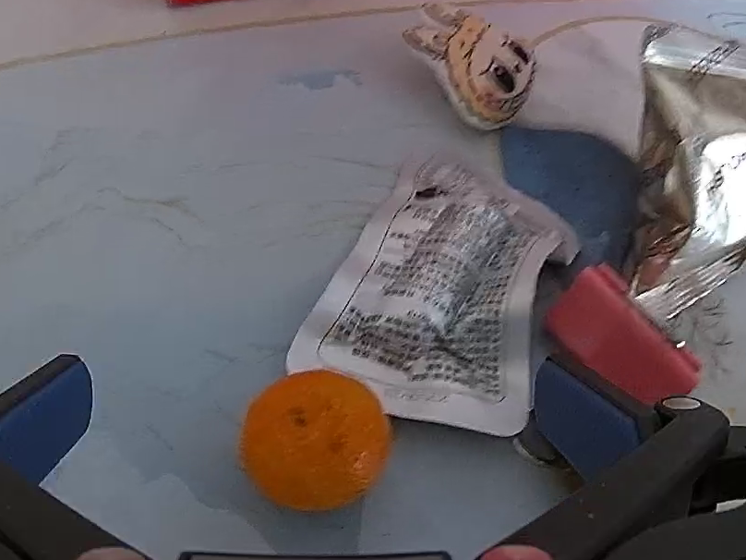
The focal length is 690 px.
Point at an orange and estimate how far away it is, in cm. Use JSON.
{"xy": [314, 436], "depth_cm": 15.4}
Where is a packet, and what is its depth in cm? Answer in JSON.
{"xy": [427, 307], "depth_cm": 19.5}
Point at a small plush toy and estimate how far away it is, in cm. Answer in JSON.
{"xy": [484, 69], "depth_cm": 25.5}
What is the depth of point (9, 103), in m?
0.26
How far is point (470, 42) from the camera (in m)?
0.26
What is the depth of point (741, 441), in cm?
7.9
